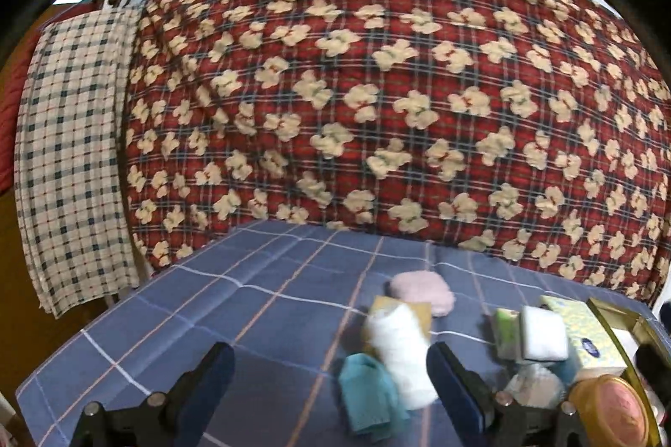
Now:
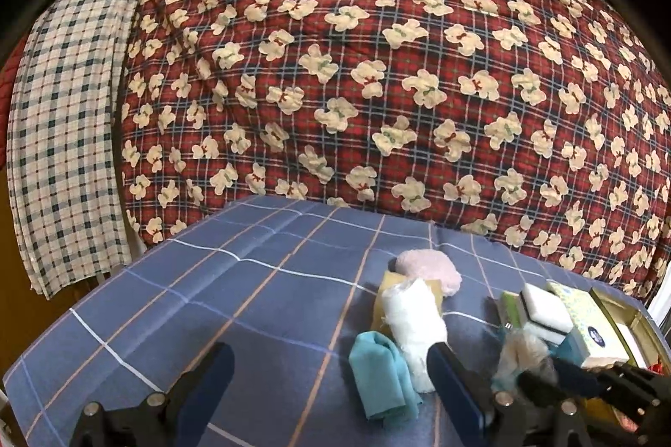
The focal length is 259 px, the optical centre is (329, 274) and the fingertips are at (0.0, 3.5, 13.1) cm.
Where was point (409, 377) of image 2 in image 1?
[394, 396]
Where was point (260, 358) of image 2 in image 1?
[258, 378]
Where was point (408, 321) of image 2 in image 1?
[392, 343]
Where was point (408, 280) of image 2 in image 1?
[393, 305]
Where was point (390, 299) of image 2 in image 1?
[375, 324]
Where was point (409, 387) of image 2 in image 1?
[395, 405]
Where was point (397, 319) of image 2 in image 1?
[382, 342]
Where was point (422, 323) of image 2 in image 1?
[405, 345]
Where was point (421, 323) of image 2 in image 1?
[404, 345]
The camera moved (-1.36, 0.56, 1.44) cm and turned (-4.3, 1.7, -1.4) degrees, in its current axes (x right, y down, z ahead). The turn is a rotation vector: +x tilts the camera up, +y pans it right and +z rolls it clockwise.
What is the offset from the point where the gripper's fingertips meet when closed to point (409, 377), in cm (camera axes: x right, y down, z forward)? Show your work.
In image 1: (394, 396)
Lens distortion: large, but it has little effect on this depth
Corrected for the turn = (394, 396) rotated by (4.3, -1.7, 1.4) degrees = (381, 374)
Shift in x = 381 - 409 = -28 px
Pixels from centre = 381 - 329 = 52 px
Depth = (focal length · move right - pixels from centre · move ahead) / shift = (259 · (-1.36) - 52 · 1.44) / (-28) = (-352.24 - 74.88) / (-28) = -427.12 / (-28) = 15.3 cm
Right of the camera ≈ 5.1 cm
Down from the camera ≈ 6.7 cm
From the fingertips = (right, down, depth) - fingertips = (5.1, 6.7, 15.3) - (0.0, 3.5, 13.1) = (5.1, 3.2, 2.2) cm
Is that point where the fingertips would close? no
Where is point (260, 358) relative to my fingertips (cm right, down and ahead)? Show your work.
In image 1: (258, 378)
Lens distortion: too large to triangulate
Estimated depth ≈ 18.2 cm
Right of the camera ≈ -5.1 cm
Down from the camera ≈ 6.3 cm
From the fingertips = (right, down, depth) - fingertips = (-5.1, 6.3, 18.2) - (0.0, 3.5, 13.1) = (-5.1, 2.8, 5.1) cm
Is that point where the fingertips would close? no
